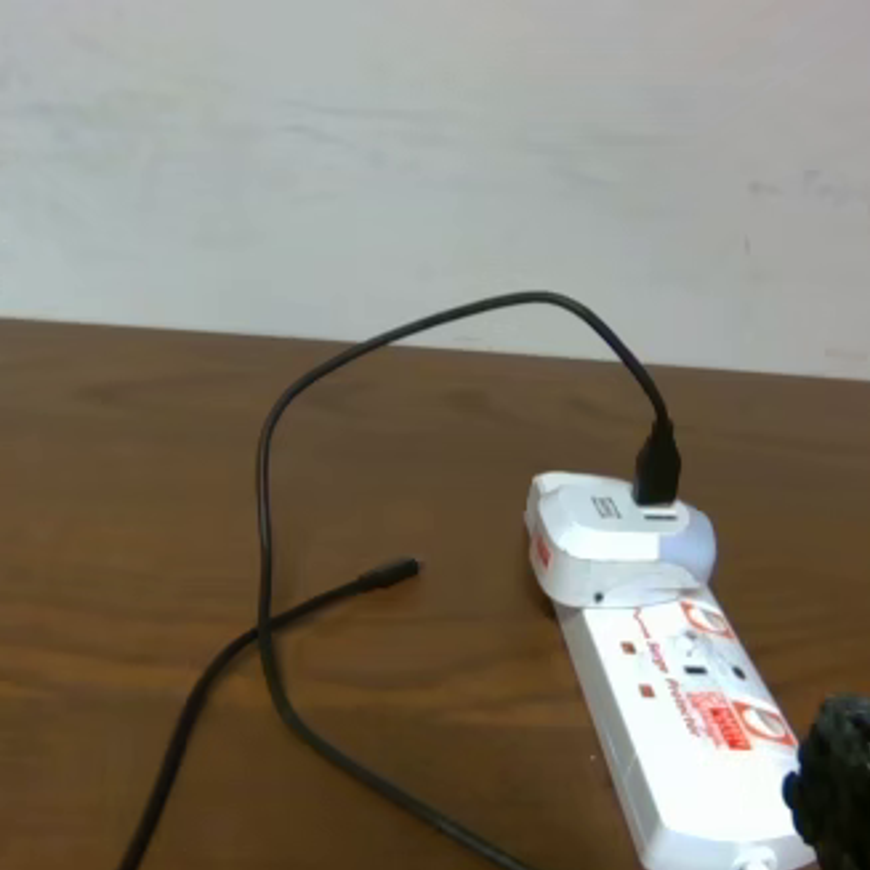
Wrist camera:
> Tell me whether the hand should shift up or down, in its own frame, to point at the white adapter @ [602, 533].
down
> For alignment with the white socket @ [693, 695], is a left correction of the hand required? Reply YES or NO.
NO
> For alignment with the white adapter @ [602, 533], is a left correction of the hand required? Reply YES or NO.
NO
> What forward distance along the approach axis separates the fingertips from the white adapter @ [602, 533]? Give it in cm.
23.3 centimetres
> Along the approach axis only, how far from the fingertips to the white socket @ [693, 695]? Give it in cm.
17.4 centimetres
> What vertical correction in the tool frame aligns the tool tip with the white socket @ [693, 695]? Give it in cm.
12.7 centimetres down
